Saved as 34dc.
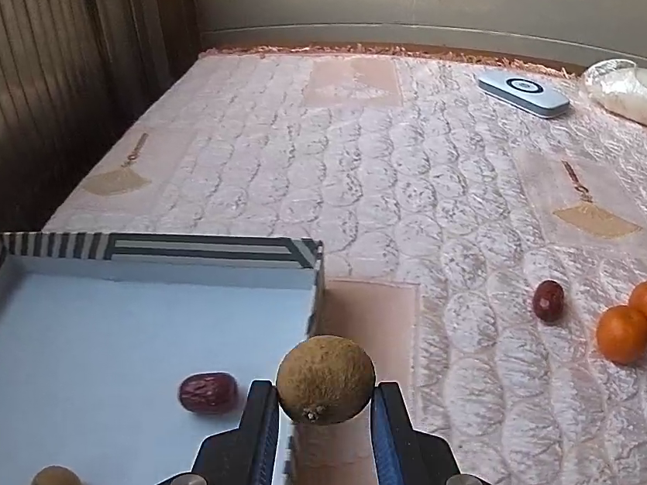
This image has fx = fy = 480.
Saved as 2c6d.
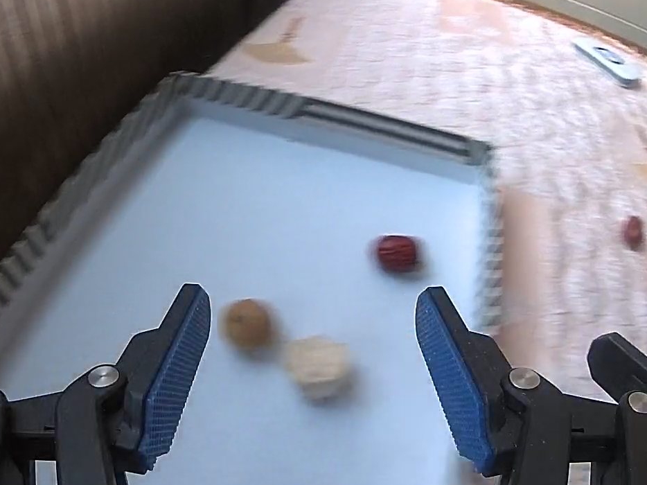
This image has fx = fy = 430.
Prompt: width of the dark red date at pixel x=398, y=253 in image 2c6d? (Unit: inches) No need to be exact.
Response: My estimate is 1 in.

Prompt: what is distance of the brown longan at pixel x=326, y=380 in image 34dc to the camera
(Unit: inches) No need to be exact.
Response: About 5 in.

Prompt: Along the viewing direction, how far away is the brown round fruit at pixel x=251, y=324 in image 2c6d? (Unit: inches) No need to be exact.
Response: Looks like 7 in.

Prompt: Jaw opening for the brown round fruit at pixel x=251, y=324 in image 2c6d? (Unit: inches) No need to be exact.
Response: Somewhere near 1 in.

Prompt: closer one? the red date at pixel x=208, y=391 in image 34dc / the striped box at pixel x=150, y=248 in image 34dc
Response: The red date is closer.

